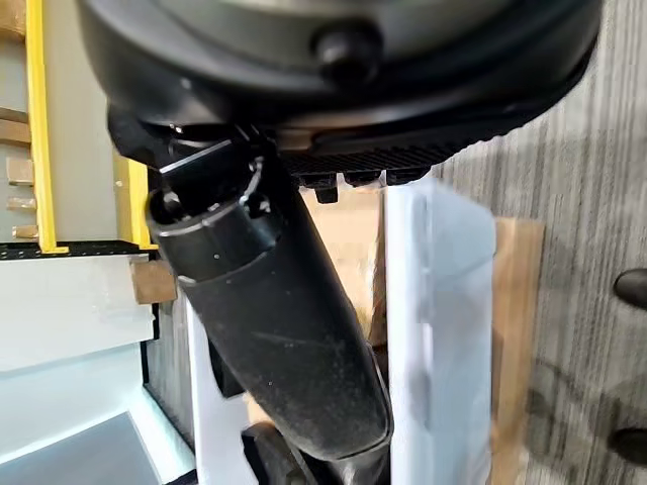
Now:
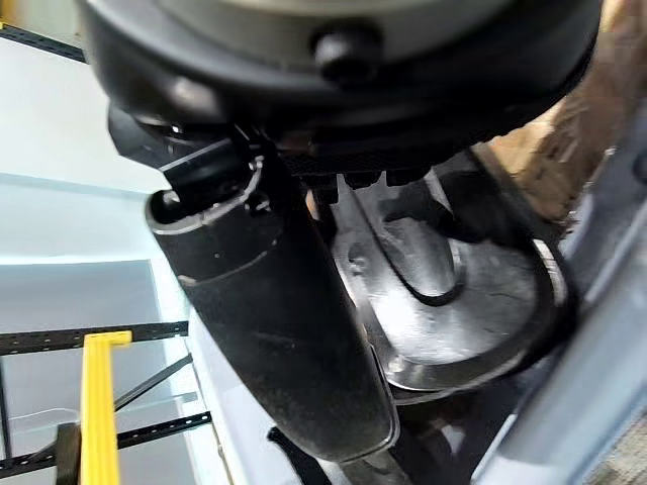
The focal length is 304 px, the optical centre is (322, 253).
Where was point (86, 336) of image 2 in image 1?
out of view
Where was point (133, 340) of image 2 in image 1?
out of view
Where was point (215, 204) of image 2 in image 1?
on the gripper
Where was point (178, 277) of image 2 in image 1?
on the gripper
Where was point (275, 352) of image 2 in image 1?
on the gripper
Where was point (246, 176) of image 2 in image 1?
on the gripper
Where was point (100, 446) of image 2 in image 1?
out of view
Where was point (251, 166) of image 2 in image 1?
on the gripper
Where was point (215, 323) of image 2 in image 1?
on the gripper
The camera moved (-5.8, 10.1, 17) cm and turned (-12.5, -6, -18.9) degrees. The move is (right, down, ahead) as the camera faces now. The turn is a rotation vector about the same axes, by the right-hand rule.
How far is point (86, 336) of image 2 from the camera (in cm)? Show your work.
Same point in image 1: out of view, so can't triangulate
Estimated depth ≈ 68.9 cm
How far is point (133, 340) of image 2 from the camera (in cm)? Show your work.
Same point in image 1: out of view, so can't triangulate
Estimated depth ≈ 74.6 cm
